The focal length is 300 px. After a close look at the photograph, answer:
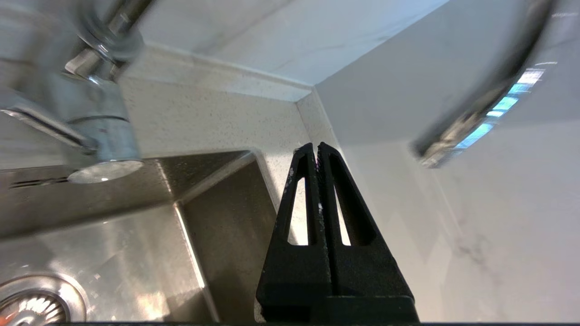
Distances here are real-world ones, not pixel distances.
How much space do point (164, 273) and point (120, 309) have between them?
0.251 ft

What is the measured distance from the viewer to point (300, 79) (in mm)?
521

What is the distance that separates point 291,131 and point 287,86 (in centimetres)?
8.2

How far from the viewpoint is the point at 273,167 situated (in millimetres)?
472

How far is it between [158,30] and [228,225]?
296 mm

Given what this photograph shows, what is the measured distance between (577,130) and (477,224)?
175 mm

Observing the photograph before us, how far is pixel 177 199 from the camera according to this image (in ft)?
1.696

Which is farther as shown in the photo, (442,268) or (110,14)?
(442,268)

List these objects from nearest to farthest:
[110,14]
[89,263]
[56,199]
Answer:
1. [110,14]
2. [56,199]
3. [89,263]

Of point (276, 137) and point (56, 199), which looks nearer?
point (56, 199)

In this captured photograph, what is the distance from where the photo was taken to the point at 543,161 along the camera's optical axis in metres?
0.398

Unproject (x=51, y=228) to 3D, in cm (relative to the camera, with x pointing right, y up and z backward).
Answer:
(-31.3, -8.1, -38.2)

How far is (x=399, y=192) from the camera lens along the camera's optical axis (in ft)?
1.657

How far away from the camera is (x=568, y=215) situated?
1.285 ft

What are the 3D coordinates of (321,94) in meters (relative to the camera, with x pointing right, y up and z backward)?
(0.059, 0.137, -0.556)

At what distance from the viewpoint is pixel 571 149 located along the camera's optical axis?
38.2 cm

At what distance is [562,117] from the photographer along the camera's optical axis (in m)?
0.383

